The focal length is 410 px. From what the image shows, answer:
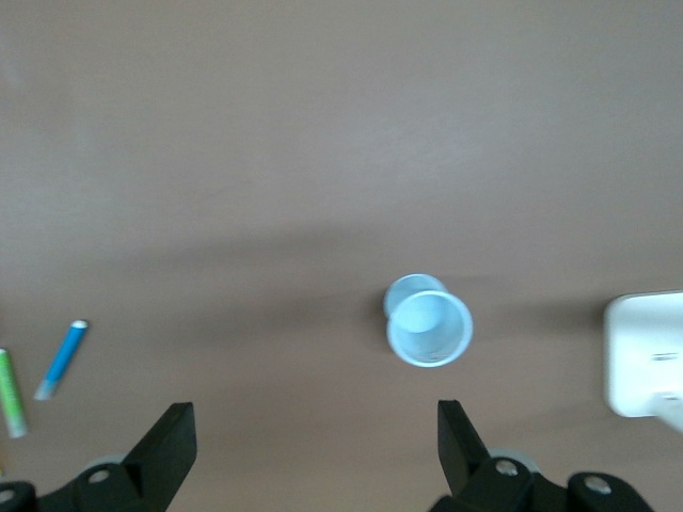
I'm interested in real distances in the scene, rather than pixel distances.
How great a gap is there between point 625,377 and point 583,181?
0.856 feet

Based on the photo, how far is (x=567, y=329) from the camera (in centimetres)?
54.8

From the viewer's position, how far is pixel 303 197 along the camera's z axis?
53.0 cm

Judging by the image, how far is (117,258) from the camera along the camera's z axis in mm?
554

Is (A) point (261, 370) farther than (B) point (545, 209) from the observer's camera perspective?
Yes

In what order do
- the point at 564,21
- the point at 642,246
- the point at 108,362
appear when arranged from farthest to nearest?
1. the point at 108,362
2. the point at 642,246
3. the point at 564,21

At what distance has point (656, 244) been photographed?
1.719ft

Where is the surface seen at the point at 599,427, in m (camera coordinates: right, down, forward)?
(0.356, 0.237, 0.571)

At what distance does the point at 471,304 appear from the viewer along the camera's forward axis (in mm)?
547

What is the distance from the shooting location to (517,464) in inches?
4.06

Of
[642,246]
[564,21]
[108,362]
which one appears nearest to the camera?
[564,21]

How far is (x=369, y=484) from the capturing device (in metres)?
0.600

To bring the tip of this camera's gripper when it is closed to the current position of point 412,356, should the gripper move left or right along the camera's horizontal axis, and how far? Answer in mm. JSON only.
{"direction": "right", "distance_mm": 89}

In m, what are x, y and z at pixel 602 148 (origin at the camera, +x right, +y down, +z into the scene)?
(0.320, -0.135, 0.506)

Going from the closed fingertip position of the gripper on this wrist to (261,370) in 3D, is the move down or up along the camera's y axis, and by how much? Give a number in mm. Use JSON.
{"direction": "down", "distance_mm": 98}

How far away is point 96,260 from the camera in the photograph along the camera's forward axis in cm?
55.5

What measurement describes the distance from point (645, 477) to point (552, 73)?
569 millimetres

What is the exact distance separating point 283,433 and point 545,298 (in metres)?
0.408

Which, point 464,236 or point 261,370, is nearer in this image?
point 464,236

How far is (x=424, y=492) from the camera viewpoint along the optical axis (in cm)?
59.9

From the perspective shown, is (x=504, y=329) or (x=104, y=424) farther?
(x=104, y=424)

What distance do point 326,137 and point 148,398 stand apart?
0.443 metres

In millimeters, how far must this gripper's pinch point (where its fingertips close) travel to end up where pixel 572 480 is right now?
93

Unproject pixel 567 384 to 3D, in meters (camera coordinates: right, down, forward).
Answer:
(0.306, 0.174, 0.562)

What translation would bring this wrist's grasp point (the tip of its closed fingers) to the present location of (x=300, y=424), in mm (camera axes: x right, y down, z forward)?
(-51, 177, 423)

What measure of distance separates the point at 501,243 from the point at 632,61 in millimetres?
262

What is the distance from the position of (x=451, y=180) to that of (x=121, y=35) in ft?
1.465
